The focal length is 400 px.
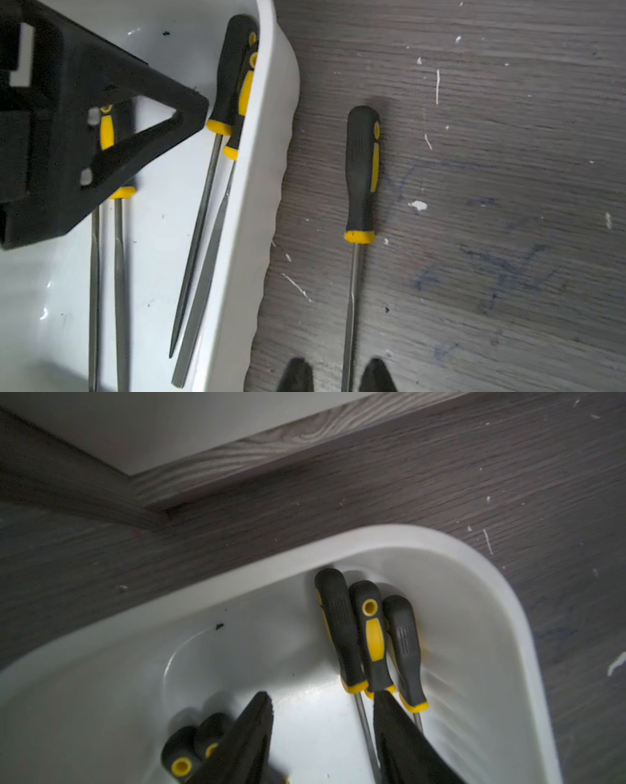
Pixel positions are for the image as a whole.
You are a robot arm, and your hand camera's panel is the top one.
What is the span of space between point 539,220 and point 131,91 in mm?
170

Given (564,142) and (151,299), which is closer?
(564,142)

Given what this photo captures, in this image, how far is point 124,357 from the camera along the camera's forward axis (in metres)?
0.233

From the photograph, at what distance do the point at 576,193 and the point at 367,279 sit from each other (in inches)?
3.93

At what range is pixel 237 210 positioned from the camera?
0.473 feet

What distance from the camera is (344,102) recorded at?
20.1 cm

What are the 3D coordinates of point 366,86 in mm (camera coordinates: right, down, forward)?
(28, -52, 197)

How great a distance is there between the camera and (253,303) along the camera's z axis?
180 millimetres

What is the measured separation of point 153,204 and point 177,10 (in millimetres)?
103

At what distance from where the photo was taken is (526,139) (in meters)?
0.171

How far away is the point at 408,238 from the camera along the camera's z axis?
7.38 inches

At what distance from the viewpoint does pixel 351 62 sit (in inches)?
7.89

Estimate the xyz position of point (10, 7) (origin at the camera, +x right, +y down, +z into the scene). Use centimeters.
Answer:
(-8.7, -5.1, 11.6)

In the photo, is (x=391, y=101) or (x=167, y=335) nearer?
(x=391, y=101)

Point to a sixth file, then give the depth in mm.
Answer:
[360,174], 182 mm

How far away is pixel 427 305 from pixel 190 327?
12.3 centimetres

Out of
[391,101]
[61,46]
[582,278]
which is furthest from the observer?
[391,101]

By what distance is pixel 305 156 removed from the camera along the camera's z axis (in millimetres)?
207
